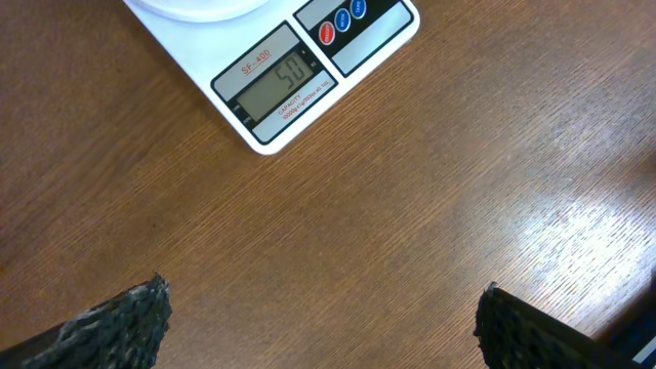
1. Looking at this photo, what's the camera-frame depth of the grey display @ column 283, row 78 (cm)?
about 23 cm
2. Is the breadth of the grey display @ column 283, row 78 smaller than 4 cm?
yes
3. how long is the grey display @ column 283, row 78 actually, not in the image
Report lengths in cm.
about 5 cm
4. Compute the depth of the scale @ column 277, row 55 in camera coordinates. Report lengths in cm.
about 22 cm
